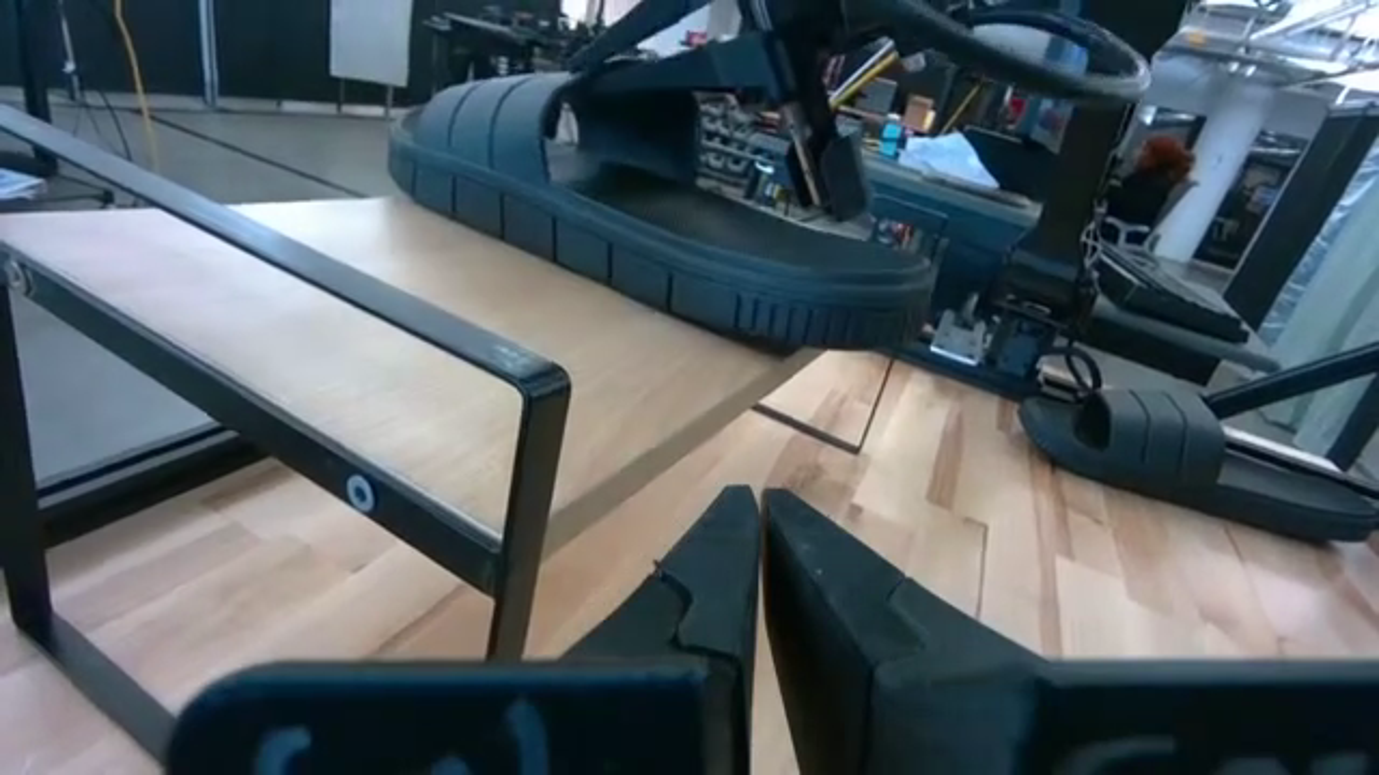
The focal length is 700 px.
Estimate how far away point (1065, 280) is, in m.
0.633
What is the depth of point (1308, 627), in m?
0.401
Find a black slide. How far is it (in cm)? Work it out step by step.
Position in the image: (1136, 440)
Edge pixels: (1187, 507), (1213, 416)
Size in pixels = sqrt((1213 - 1187)^2 + (507 - 416)^2) = 95 px
Physical size ≈ 7.3 cm
Distance = focal length * physical size / size in pixels = 700 * 7.3 / 95 = 53.8 cm
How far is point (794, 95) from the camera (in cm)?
27.7
